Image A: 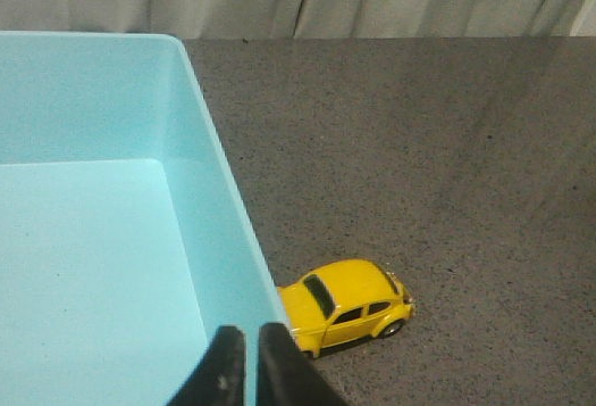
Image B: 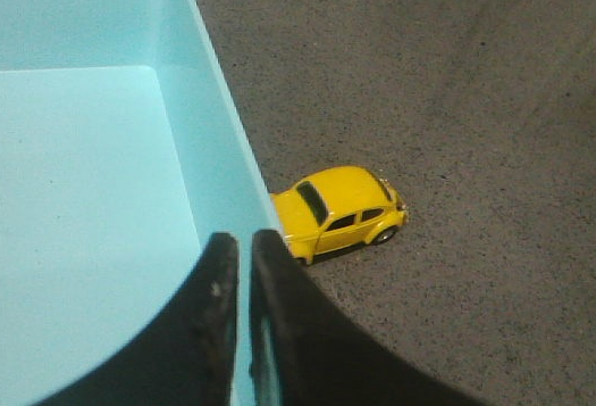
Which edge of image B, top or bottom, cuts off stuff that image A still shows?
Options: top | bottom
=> top
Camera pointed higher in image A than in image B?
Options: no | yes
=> yes
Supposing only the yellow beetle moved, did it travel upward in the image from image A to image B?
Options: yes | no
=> yes
